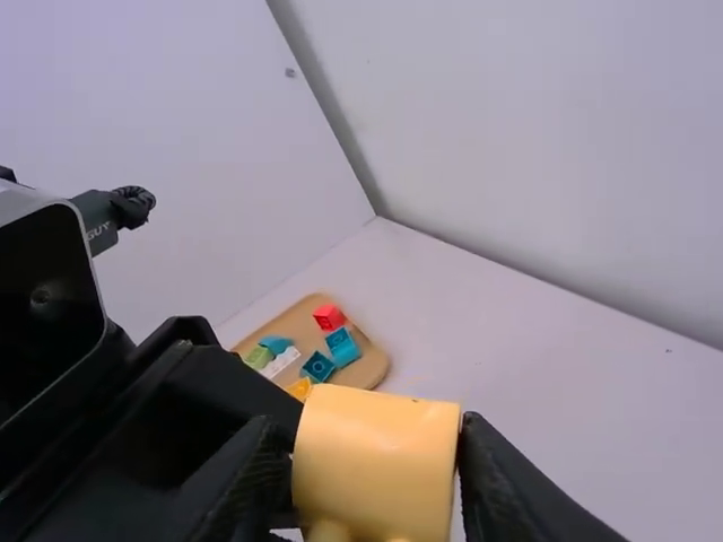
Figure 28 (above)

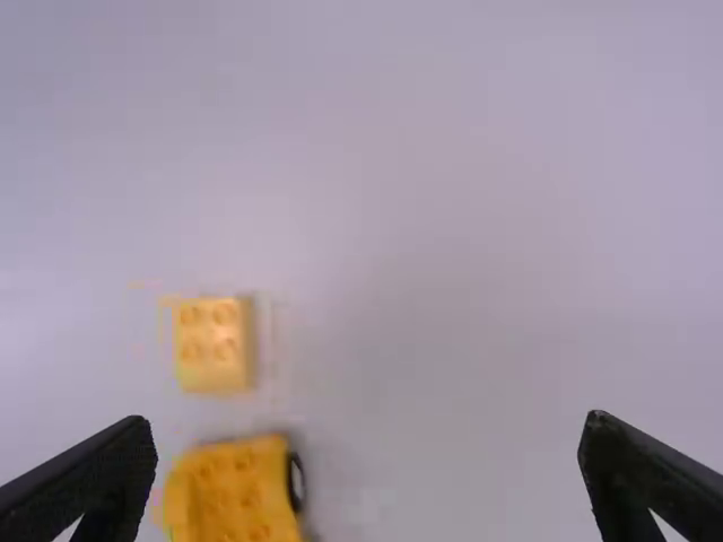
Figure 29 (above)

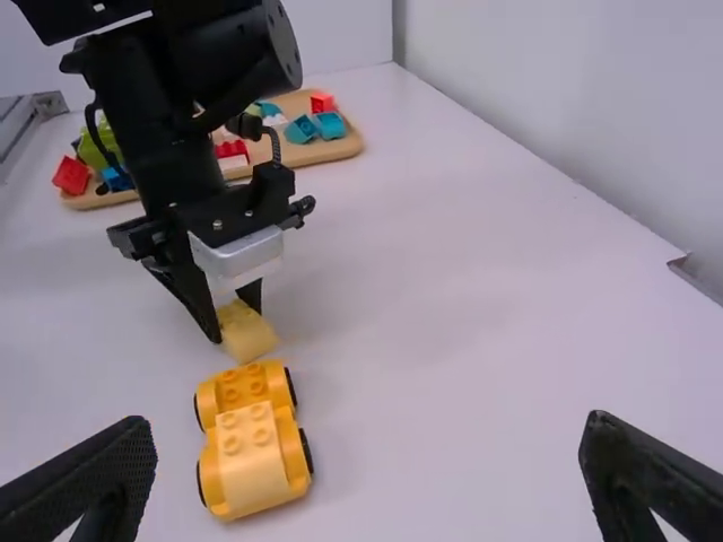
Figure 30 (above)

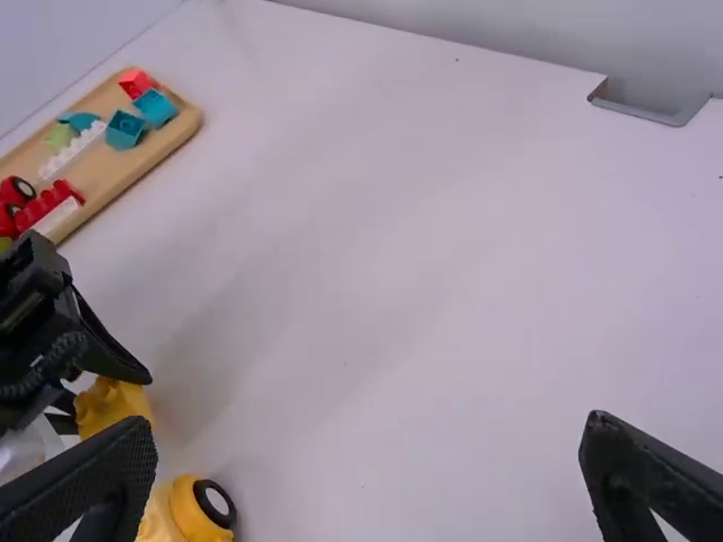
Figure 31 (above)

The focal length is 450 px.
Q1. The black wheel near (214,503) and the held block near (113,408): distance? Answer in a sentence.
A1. From the black wheel near (214,503) to the held block near (113,408) it is 84 mm.

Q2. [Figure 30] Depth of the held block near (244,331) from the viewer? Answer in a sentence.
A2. The z-distance from the camera to the held block near (244,331) is 327 mm.

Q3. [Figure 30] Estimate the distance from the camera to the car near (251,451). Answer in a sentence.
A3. The z-distance from the camera to the car near (251,451) is 231 mm.

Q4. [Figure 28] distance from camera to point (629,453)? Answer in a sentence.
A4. Point (629,453) is at a depth of 323 mm.

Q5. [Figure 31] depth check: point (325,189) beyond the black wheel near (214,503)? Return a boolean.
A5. True

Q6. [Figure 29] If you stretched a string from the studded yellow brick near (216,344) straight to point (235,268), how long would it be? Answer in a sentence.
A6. The actual distance between the studded yellow brick near (216,344) and point (235,268) is close to 38 mm.

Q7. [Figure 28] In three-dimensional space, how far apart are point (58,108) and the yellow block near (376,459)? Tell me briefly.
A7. Straight-line distance, point (58,108) to the yellow block near (376,459): 710 mm.

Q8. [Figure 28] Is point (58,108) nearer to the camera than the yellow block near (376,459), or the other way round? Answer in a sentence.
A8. Of point (58,108) and the yellow block near (376,459), the one nearer the lens is the yellow block near (376,459).

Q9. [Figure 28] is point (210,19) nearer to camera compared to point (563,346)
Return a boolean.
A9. False

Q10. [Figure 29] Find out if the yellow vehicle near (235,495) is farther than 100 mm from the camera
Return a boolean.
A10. True

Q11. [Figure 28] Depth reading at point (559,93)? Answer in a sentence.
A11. The distance from the camera to point (559,93) comes out to 373 mm.

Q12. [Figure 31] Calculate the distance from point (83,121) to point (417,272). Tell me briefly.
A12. Straight-line distance, point (83,121) to point (417,272): 493 mm.

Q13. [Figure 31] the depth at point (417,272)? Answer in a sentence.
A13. The picture puts point (417,272) at a depth of 273 mm.

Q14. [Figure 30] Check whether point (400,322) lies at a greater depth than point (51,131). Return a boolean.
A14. False

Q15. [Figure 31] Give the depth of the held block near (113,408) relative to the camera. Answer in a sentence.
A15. The held block near (113,408) appears at a camera distance of 250 mm.

